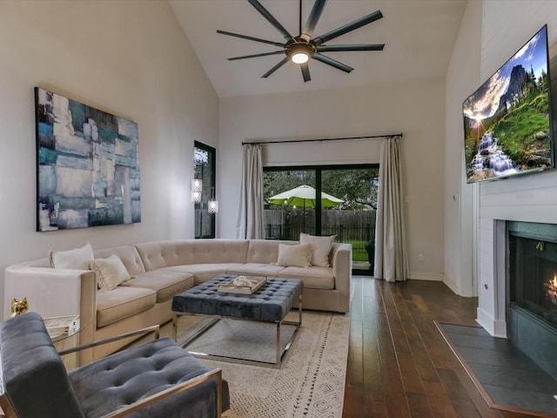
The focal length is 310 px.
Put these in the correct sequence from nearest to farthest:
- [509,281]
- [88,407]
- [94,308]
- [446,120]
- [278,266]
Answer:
1. [88,407]
2. [94,308]
3. [509,281]
4. [278,266]
5. [446,120]

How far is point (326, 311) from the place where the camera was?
3.71 meters

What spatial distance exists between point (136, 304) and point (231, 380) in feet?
3.70

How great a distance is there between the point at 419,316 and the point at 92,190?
3.93m

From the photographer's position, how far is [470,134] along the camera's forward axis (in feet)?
10.9

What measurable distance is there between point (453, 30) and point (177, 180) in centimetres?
480

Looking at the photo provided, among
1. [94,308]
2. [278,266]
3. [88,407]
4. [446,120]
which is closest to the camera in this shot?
[88,407]

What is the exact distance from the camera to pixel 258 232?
6012 mm

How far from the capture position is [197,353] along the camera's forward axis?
8.55 ft

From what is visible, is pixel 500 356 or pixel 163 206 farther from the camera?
pixel 163 206

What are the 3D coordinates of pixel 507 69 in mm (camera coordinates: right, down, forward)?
(1860, -1133, 2516)

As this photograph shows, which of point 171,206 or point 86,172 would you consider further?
point 171,206

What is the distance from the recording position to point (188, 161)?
531cm

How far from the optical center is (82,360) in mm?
2342

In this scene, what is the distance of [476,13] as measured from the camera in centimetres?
393

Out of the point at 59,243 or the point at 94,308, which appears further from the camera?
the point at 59,243

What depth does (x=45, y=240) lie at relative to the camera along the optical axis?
9.63 ft

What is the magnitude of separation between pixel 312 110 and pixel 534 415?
17.0ft

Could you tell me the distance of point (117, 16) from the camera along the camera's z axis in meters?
3.75

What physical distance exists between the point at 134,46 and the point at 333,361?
436 cm

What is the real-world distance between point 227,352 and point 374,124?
4.60m

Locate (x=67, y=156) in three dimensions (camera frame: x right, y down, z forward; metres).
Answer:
(-2.10, -0.52, 3.08)

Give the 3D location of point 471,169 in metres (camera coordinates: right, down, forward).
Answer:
(2.12, -0.44, 3.41)
